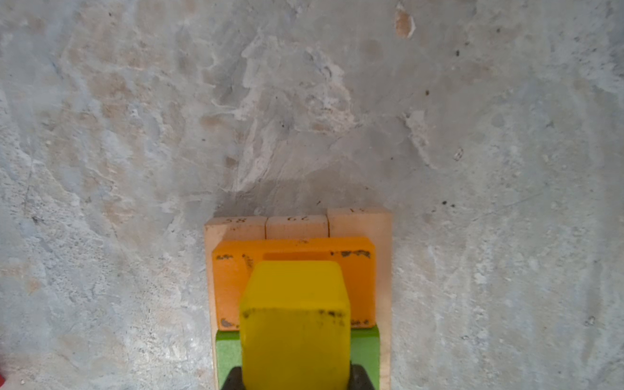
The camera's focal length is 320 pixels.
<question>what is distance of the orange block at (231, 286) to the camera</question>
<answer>Estimated at 0.11 metres.</answer>
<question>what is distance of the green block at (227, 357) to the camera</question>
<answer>Estimated at 0.11 metres.</answer>
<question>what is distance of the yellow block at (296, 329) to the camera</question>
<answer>Estimated at 0.08 metres.</answer>
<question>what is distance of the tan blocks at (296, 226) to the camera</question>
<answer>Estimated at 0.13 metres.</answer>
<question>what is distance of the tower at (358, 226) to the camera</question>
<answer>Estimated at 0.13 metres.</answer>
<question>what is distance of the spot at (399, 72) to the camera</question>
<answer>Estimated at 0.13 metres.</answer>
